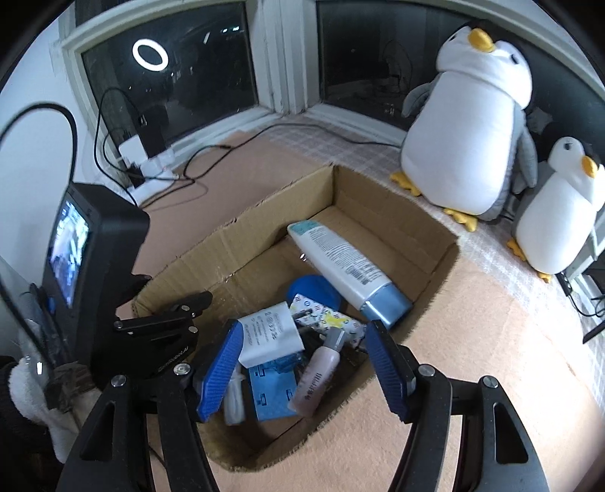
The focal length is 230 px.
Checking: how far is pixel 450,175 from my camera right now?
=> 239 millimeters.
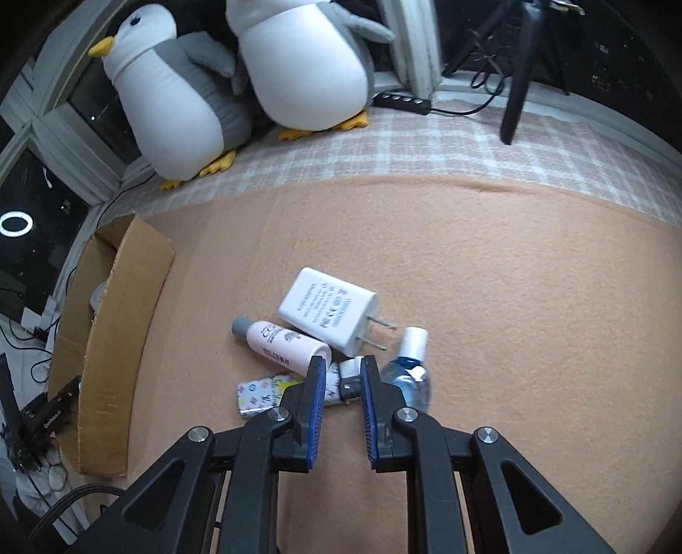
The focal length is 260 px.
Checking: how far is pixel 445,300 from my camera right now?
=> 147 millimeters.
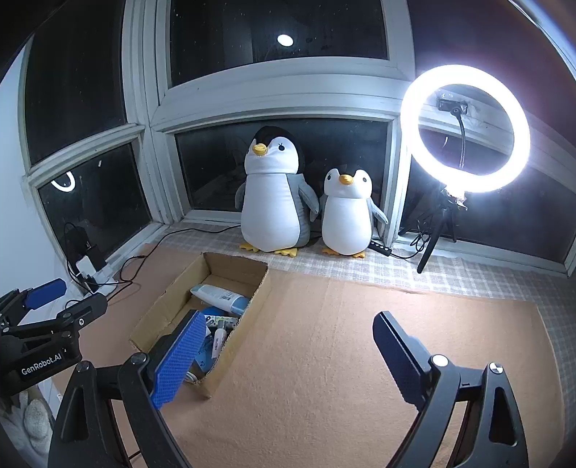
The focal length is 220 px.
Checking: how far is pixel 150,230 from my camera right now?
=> 687 millimeters.
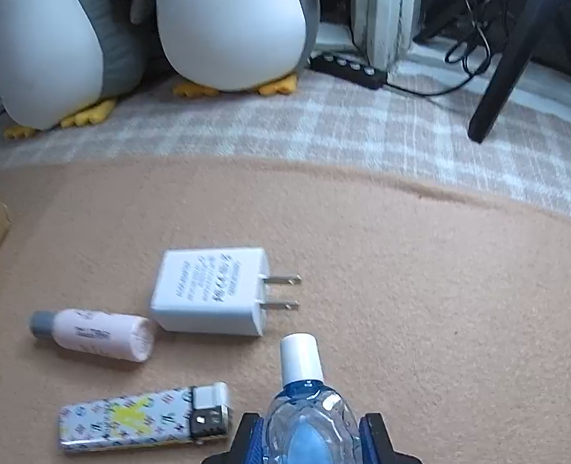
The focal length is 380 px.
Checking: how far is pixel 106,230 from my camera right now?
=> 221 millimeters.
